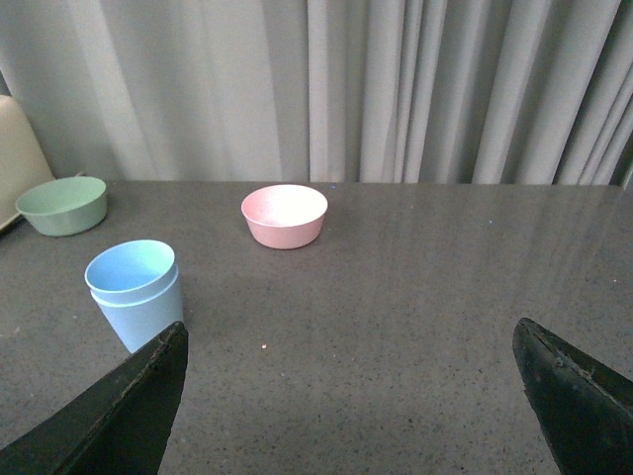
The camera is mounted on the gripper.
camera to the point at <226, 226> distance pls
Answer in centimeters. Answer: 60 cm
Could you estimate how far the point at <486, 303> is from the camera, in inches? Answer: 18 in
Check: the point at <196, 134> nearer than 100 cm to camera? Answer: yes
